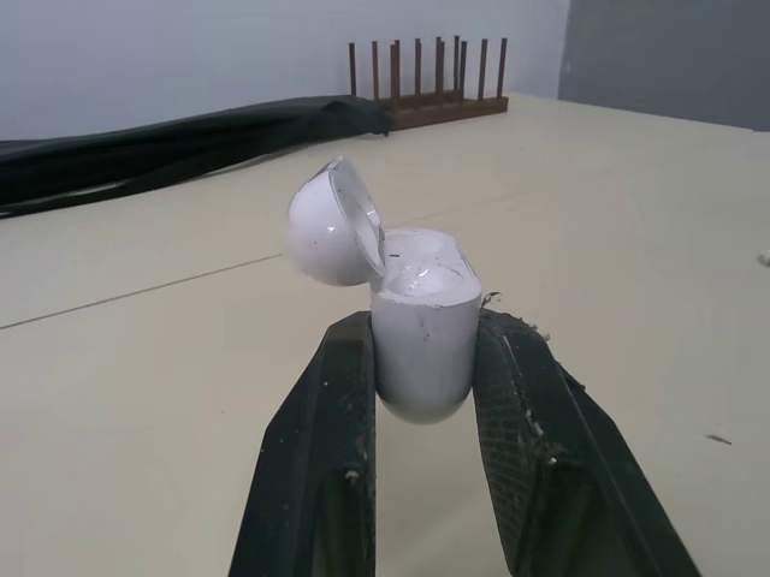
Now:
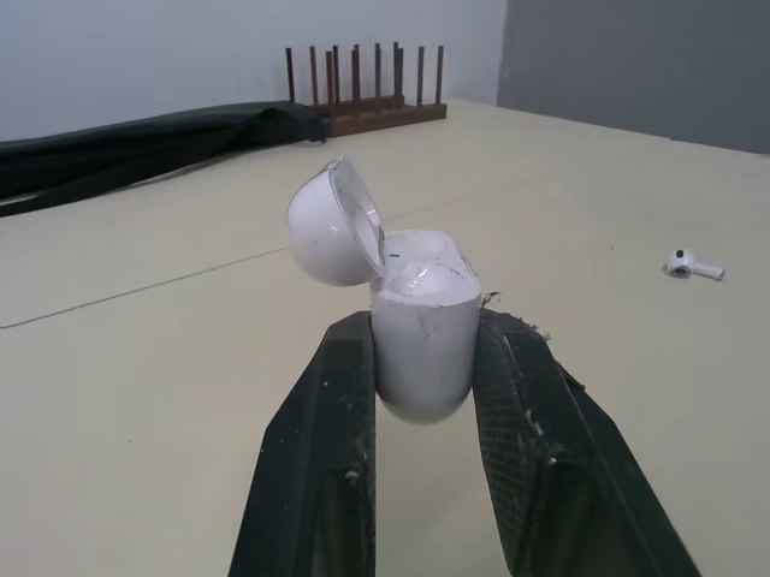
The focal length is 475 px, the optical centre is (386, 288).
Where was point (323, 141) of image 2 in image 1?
[385, 134]
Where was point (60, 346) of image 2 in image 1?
[154, 319]
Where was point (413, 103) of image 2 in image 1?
[474, 97]
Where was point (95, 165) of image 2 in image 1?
[173, 155]
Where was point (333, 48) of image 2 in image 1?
[395, 42]
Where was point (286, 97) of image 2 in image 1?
[349, 92]
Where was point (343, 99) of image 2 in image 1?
[403, 93]
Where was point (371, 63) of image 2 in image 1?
[432, 57]
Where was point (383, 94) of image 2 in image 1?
[445, 88]
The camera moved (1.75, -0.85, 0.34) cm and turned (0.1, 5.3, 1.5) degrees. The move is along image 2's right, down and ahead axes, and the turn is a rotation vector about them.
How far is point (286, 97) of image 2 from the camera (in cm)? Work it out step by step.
In image 1: (349, 92)
Lens distortion: small
Corrected for the turn = (349, 92) rotated by (-0.1, -5.3, -1.5) degrees = (299, 92)
Parallax in x = 299 - 286 = 13 px
Pixels from centre = 299 - 386 = -87 px
Depth = (focal length * move right - pixels from centre * move ahead) / parallax = (475 * 1.75 - (-87) * 0.34) / 13 = (831.25 - (-29.58)) / 13 = 860.83 / 13 = 66.2 cm
